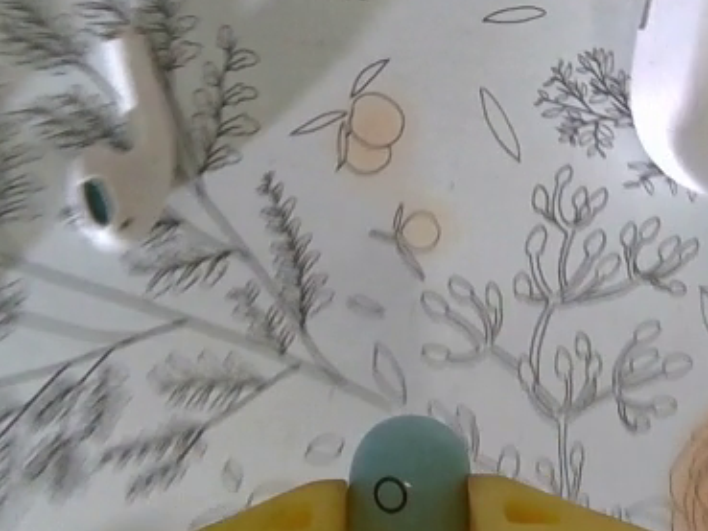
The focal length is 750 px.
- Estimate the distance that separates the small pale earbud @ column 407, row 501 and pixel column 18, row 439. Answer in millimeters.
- 71 millimeters.
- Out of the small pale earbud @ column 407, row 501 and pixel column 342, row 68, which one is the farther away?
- Pixel column 342, row 68.
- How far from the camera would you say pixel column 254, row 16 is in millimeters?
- 118 millimeters.
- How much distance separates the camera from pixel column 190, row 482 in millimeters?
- 131 millimeters.
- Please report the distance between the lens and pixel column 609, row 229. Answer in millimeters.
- 134 millimeters.
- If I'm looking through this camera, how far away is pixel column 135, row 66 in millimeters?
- 116 millimeters.
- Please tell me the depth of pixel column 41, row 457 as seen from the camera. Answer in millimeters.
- 126 millimeters.
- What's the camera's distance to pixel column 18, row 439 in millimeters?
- 125 millimeters.
